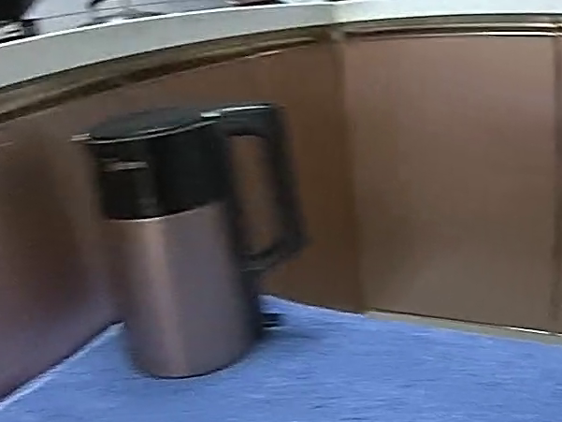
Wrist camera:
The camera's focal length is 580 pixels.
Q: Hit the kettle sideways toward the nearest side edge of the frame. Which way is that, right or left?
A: Left.
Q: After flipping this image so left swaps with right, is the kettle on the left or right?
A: Right.
